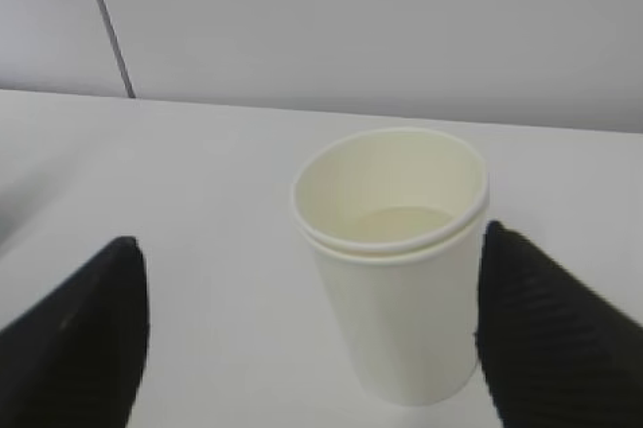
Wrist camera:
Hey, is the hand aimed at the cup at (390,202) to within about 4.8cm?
no
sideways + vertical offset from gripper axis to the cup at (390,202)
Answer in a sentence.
Move the gripper 3.6cm right and 6.8cm down.
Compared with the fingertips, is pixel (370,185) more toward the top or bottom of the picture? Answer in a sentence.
Pixel (370,185) is closer to the top edge than the fingertips.
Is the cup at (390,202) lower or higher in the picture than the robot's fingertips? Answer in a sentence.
In the picture, the cup at (390,202) appears higher than the robot's fingertips.
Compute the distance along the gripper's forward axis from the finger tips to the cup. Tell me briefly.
Estimated 14.4cm.
